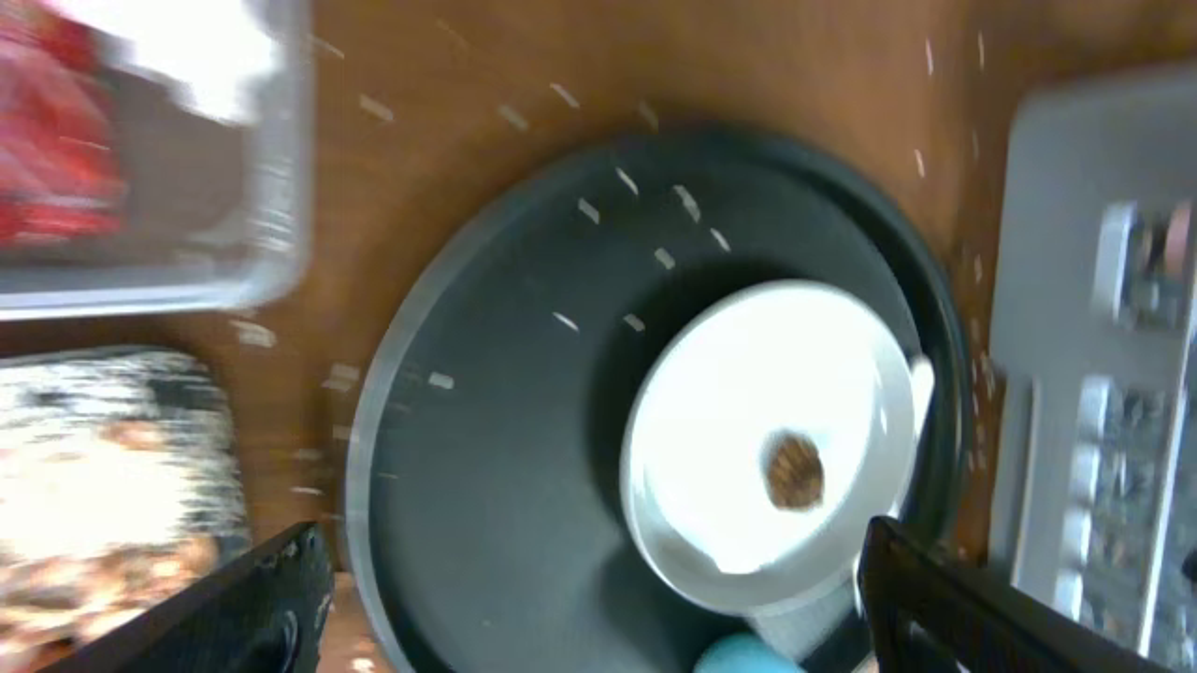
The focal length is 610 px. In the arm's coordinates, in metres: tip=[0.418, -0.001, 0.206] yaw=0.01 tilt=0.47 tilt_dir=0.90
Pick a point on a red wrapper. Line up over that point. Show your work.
Red wrapper: at (55, 159)
Going straight down, the gripper lands at: (467, 366)
Error right in the image ≈ -0.153 m
Error up in the image ≈ 0.086 m
Image right, in the arm's axes = (cos(yaw), sin(yaw)) = (cos(0.01), sin(0.01)) = (1.000, 0.010)
Image up, in the arm's axes = (-sin(yaw), cos(yaw)) = (-0.010, 1.000)
Move = error right × image right + error up × image up = -0.153 × (1.000, 0.010) + 0.086 × (-0.010, 1.000) = (-0.154, 0.084) m
New position = tip + move = (0.418, -0.001) + (-0.154, 0.084) = (0.264, 0.083) m
Length of the move = √((-0.154)² + 0.084²) = 0.175 m
Lined up to begin with (within 0.02 m)? 0.175 ≥ 0.02, so no
